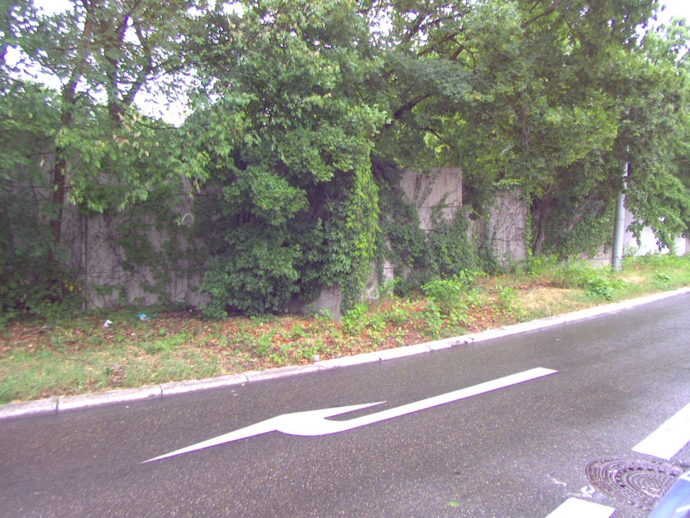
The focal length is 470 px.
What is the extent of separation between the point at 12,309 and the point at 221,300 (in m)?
3.37

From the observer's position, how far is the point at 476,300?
10.7 metres

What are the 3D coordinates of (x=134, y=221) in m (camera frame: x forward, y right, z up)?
(9.01, -4.16, 0.72)

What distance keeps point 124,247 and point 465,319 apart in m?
6.59

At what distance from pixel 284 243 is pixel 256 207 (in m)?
2.29

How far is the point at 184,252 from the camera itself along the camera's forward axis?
9.61 metres

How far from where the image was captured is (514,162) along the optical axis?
10.3m

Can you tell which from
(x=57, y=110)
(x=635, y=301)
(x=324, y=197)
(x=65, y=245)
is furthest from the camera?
(x=635, y=301)

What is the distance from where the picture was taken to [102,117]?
18.7ft

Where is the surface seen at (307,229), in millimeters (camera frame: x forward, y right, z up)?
(8521, -690, 510)

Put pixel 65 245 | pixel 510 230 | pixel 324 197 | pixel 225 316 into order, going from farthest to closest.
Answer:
pixel 510 230, pixel 324 197, pixel 225 316, pixel 65 245

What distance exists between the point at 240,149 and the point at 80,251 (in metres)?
3.51

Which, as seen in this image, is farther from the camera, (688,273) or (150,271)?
(688,273)

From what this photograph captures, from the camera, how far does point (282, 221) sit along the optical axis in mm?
8025

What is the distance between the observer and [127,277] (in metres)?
8.99

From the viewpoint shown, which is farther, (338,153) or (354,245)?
(354,245)

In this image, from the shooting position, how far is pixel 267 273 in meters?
7.66

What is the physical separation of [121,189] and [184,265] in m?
2.93

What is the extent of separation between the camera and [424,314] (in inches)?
322

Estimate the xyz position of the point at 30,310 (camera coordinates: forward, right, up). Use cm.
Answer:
(725, -502, -80)

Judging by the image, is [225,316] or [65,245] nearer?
[65,245]

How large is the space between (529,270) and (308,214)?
9.89 meters

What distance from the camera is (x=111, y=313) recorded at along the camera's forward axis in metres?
8.05
